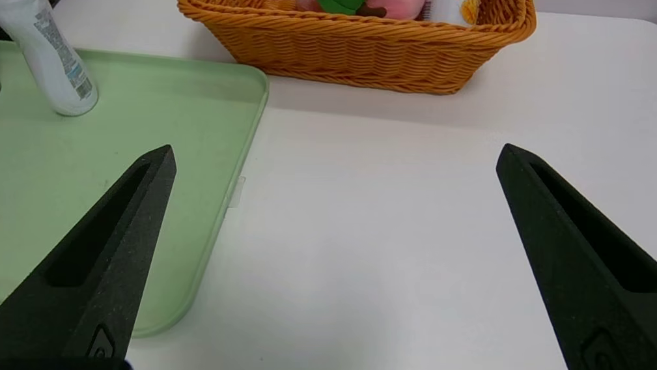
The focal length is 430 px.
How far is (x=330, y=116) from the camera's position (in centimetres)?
38.8

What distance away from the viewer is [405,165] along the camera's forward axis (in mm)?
356

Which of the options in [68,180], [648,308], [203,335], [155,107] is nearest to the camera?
[648,308]

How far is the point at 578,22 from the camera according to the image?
0.49 metres

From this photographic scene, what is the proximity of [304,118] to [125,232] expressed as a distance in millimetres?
308

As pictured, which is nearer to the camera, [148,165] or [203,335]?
[148,165]

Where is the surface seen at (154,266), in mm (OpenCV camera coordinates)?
(-121, 57, 287)

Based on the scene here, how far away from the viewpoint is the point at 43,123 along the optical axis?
36.9 centimetres

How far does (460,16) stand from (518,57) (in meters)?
0.11

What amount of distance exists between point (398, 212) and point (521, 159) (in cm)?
20.9

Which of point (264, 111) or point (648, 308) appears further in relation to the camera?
point (264, 111)

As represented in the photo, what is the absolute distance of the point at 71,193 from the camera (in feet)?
1.05

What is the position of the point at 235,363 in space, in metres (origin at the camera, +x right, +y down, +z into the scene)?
(-0.056, 0.106, 0.250)

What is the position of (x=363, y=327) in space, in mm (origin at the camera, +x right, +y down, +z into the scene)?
(21, 89, 268)

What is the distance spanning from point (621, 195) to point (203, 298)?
1.067ft

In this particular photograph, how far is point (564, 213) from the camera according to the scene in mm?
98

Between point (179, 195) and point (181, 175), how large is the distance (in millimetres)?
20

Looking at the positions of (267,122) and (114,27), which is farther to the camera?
(114,27)

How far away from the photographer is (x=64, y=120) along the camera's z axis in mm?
373

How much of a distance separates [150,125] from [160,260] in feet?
0.46

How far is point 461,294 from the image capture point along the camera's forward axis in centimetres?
28.6

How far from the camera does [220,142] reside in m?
0.36

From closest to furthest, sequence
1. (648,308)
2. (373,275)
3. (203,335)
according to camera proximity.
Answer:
(648,308) → (203,335) → (373,275)
